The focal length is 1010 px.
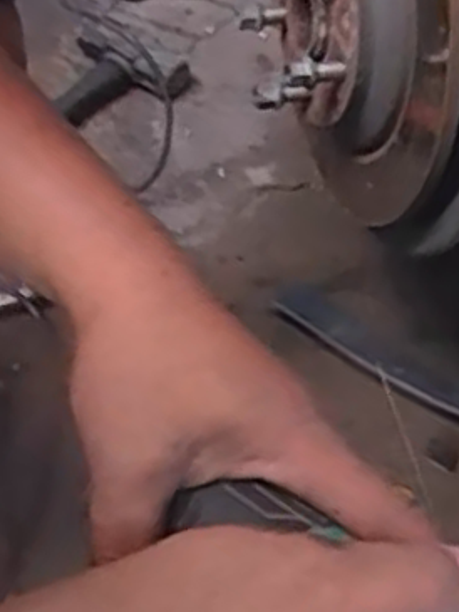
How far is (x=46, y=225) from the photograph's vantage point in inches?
14.92

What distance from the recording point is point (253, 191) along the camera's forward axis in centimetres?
103.9

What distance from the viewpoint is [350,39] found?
633 millimetres

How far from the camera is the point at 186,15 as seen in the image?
1.162 metres

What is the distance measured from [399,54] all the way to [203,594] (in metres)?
0.412

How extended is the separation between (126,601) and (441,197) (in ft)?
1.393

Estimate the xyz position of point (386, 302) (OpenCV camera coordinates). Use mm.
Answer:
(150, -4, 972)

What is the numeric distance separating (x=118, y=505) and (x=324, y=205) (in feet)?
2.319

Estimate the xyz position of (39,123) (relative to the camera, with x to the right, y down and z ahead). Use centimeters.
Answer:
(-7.4, -7.1, 39.2)

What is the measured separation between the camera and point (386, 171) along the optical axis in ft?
2.266

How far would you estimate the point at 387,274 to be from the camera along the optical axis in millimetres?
978

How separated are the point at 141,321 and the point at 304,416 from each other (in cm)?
6.6

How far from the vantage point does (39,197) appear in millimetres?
381

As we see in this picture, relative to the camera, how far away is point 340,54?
0.647 m

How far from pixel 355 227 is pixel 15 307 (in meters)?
0.336

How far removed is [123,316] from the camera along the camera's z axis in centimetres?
36.2

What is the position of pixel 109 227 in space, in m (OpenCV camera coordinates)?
(-0.044, -0.029, 0.374)
